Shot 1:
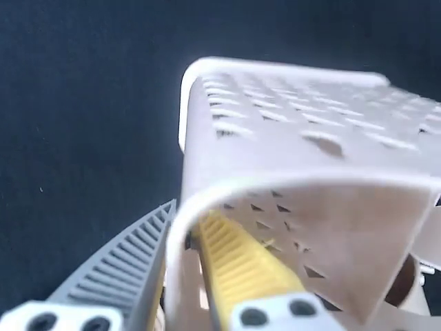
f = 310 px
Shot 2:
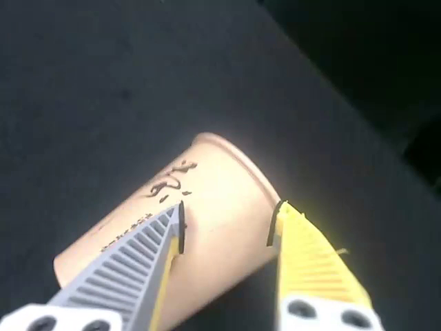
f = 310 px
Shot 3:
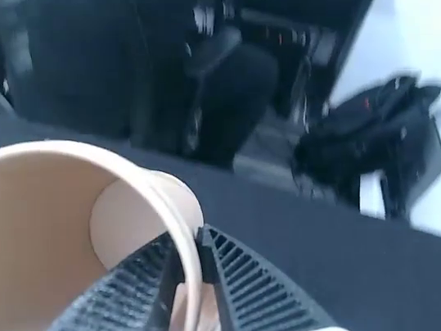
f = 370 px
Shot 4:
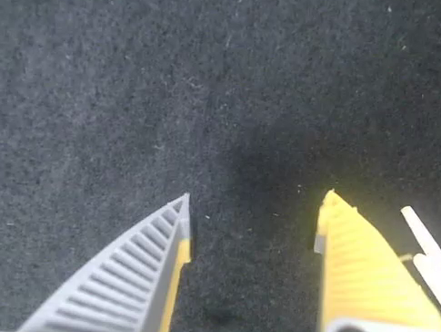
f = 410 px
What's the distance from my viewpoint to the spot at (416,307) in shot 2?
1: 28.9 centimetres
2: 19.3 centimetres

2

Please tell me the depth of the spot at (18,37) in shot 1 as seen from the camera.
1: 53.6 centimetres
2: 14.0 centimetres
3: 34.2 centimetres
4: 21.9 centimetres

4

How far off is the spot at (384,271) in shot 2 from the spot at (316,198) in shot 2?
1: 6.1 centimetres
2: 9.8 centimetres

1

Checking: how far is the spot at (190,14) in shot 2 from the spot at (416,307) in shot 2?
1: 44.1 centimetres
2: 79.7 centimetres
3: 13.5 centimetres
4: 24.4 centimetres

4

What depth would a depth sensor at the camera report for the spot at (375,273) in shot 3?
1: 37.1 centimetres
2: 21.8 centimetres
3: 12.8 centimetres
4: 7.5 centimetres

1

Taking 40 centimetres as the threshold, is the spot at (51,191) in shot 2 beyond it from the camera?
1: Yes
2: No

2

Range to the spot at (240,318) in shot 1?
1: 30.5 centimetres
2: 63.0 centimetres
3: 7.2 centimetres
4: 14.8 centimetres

3

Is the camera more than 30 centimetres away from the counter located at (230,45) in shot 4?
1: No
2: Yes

1

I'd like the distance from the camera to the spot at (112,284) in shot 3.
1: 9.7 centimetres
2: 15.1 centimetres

1

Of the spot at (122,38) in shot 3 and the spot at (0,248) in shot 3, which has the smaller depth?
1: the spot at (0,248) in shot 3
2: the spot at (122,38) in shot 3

1

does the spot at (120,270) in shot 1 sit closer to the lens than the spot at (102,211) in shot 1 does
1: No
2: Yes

2

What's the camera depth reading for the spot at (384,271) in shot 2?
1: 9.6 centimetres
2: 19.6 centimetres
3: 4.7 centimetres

2

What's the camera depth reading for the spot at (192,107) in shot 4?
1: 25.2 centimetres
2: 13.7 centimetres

2

